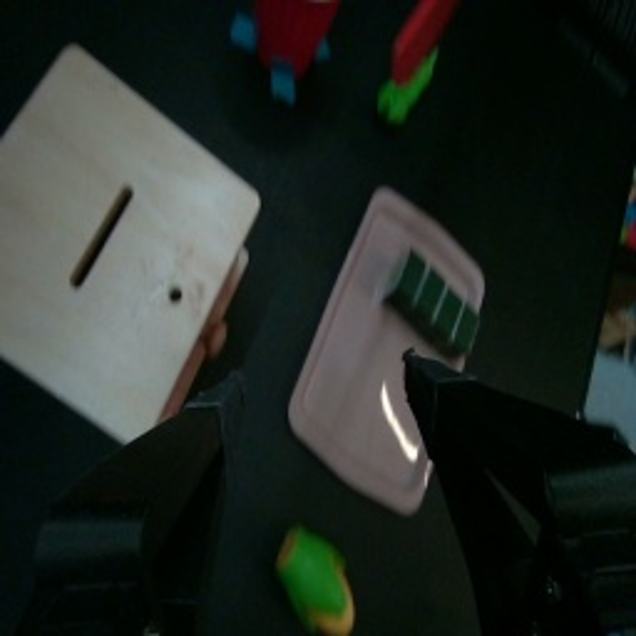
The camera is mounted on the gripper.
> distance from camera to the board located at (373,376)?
15.7 in
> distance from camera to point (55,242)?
9.8 in
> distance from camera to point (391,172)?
17.6 in
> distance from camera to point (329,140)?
17.1 in
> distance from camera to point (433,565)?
15.3 in
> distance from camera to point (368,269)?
16.4 in
